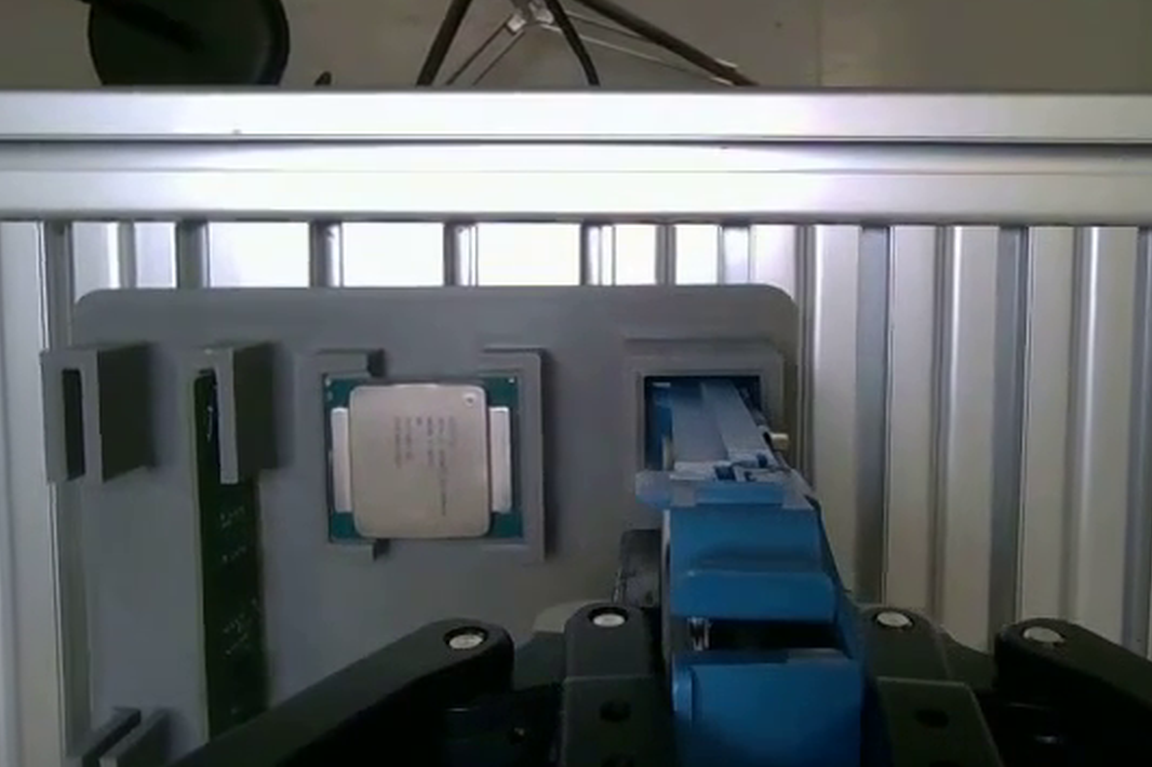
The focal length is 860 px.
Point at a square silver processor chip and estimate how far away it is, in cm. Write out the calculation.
Location: (420, 435)
Edge pixels: (419, 383), (419, 536)
Size in pixels = 536 - 383 = 153 px
Real size ~ 4.2 cm
Depth = focal length * real size / size in pixels = 860 * 4.2 / 153 = 23.6 cm
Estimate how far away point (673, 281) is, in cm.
24.9
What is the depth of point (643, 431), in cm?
21.6
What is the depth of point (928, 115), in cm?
25.1
